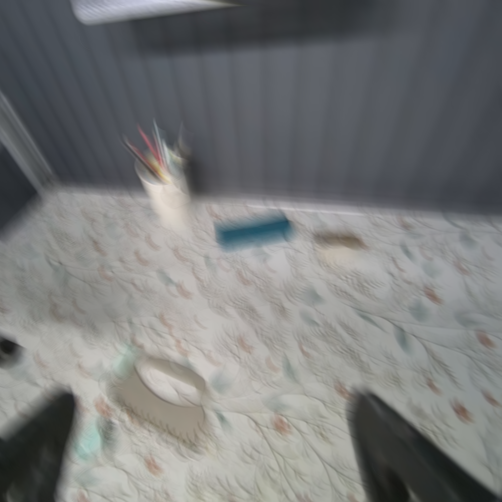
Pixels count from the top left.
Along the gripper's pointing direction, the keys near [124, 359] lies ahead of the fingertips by 25 cm.
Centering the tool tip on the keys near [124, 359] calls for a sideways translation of 13 cm to the left.
